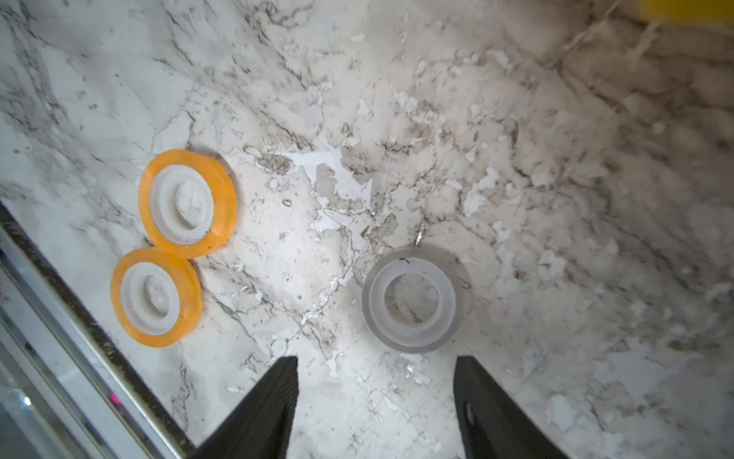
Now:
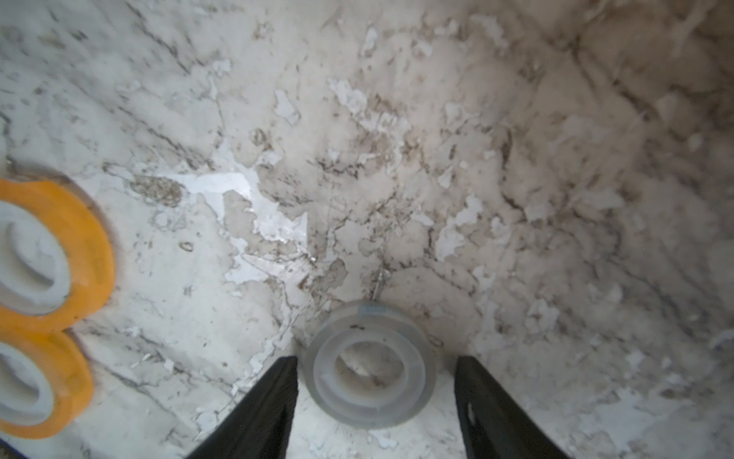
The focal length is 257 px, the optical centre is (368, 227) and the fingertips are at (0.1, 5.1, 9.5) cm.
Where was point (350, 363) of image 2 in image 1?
[395, 300]
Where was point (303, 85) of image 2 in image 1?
[376, 95]
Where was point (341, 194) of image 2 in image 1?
[396, 166]
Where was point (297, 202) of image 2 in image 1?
[365, 172]
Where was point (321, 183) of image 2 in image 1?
[383, 158]
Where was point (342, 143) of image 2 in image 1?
[399, 131]
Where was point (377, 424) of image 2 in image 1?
[416, 349]
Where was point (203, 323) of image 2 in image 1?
[289, 262]
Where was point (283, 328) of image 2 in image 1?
[347, 268]
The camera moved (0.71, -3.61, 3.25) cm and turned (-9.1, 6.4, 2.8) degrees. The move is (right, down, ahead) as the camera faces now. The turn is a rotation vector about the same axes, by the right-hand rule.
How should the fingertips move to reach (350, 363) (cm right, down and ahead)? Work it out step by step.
Same point in image 1: (395, 300)
Lens distortion: small
Corrected for the turn = (395, 300) rotated by (9.1, -6.4, -2.8) degrees = (368, 256)
Parallax in y = 256 − 363 = -107 px
Pixels from centre = 256 − 227 = 29 px
Depth = (focal length × move down − pixels from centre × move ahead) / parallax = (257 × (-3.61) − 29 × 3.25) / (-107) = (-927.77 − 94.25) / (-107) = -1022.02 / (-107) = 9.6 cm
Right of the camera ≈ -0.7 cm
Down from the camera ≈ 4.7 cm
From the fingertips = (right, down, depth) − fingertips = (-0.7, 4.7, 9.6) − (0.1, 5.1, 9.5) = (-0.8, -0.4, 0.1) cm
Between the fingers? yes
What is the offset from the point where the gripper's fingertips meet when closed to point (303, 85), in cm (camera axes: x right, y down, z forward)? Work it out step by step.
Same point in image 1: (376, 95)
Lens distortion: small, but non-square pixels can throw off triangulation
Depth by eye ≈ 7.6 cm
Right of the camera ≈ -1.9 cm
Down from the camera ≈ -3.9 cm
From the fingertips = (right, down, depth) − fingertips = (-1.9, -3.9, 7.6) − (0.1, 5.1, 9.5) = (-2.0, -9.0, -1.9) cm
Between the fingers? no
